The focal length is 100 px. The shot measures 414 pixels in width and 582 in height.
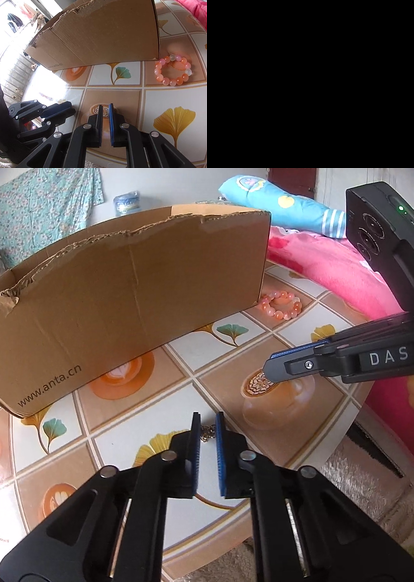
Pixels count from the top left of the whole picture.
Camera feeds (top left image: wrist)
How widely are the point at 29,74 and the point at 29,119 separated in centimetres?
259.8

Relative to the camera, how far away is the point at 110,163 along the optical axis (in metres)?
0.09

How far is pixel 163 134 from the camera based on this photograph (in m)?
0.08

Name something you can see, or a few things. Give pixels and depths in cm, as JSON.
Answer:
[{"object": "box", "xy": [99, 34], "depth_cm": 11.2}]

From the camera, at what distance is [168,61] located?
0.373 ft

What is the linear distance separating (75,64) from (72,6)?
24.9 centimetres

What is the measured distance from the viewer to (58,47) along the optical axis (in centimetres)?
15.4

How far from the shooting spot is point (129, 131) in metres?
0.07

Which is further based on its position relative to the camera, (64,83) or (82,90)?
(64,83)

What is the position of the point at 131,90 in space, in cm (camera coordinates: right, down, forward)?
(3.8, 0.9, 12.9)

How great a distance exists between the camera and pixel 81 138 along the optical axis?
6.3 cm

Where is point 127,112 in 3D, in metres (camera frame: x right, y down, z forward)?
(0.031, 0.037, 0.118)

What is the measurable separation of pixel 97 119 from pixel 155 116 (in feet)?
0.23

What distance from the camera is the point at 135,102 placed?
0.389 feet

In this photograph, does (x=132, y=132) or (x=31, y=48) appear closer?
(x=132, y=132)

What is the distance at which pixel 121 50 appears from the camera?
5.24 inches

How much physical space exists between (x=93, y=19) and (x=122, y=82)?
96mm

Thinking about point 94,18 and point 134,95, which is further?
point 134,95
